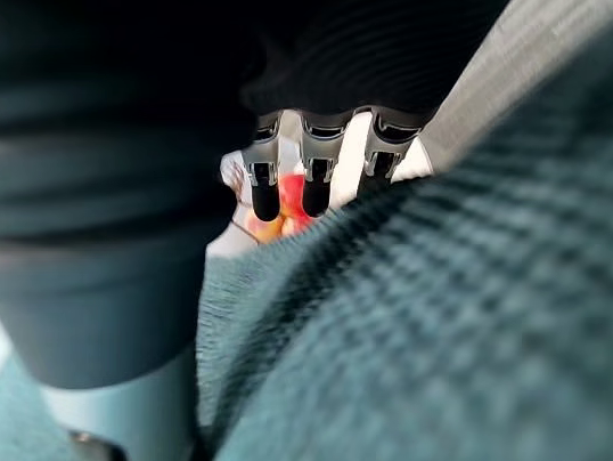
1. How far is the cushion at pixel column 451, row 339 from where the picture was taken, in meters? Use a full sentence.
Seen from the camera, the cushion at pixel column 451, row 339 lies at a depth of 0.045 meters.
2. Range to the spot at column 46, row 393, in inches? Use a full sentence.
The camera sees the spot at column 46, row 393 at a depth of 2.4 inches.
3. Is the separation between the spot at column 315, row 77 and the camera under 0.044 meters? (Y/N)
N
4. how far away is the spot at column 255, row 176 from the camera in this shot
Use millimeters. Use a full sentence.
The distance from the camera to the spot at column 255, row 176 is 161 millimeters.
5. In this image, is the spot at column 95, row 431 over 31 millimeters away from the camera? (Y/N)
Y
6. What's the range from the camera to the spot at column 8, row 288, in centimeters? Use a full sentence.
The estimated depth of the spot at column 8, row 288 from the camera is 4.7 centimeters.
